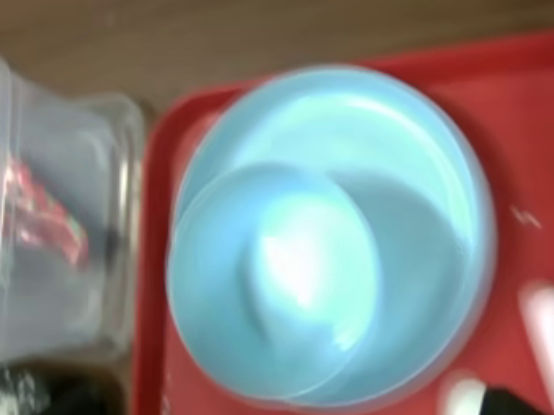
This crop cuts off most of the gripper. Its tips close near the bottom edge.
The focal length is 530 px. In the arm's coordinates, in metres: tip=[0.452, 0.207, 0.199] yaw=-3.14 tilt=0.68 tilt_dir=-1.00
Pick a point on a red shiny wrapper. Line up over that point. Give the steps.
Red shiny wrapper: at (41, 224)
Where the gripper would land: (441, 333)
Error right in the picture ≈ -0.225 m
Error up in the picture ≈ 0.057 m
Picture right, in the arm's axes = (cos(yaw), sin(yaw)) = (cos(-3.14), sin(-3.14)) = (-1.000, -0.002)
Picture up, in the arm's axes = (-sin(yaw), cos(yaw)) = (0.002, -1.000)
Move = error right × picture right + error up × picture up = -0.225 × (-1.000, -0.002) + 0.057 × (0.002, -1.000) = (0.225, -0.057) m
New position = tip + move = (0.452, 0.207) + (0.225, -0.057) = (0.677, 0.150) m
Length of the move = √(0.225² + (-0.057)²) = 0.232 m
Lined up to begin with (within 0.02 m)? 0.232 ≥ 0.02, so no
